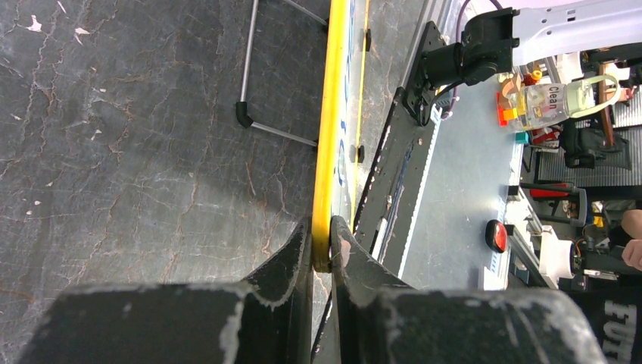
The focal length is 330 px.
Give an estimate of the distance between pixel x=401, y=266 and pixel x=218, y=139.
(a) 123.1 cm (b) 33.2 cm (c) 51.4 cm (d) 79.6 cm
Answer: (b) 33.2 cm
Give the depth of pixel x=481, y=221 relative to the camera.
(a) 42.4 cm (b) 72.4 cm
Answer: (b) 72.4 cm
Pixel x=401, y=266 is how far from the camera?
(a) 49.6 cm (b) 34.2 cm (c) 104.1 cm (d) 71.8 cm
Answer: (a) 49.6 cm
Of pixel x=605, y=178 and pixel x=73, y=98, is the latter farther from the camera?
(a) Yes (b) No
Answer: (b) No
